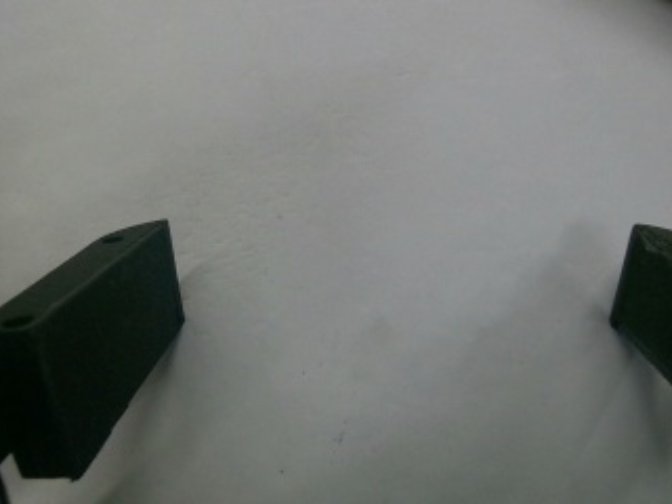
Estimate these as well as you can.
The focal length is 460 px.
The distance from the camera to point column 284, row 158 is 11 cm.
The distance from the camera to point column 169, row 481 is 9 cm.
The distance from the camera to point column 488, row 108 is 12 cm.
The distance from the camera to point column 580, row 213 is 11 cm.
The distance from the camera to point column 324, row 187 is 11 cm.
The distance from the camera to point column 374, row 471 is 8 cm.
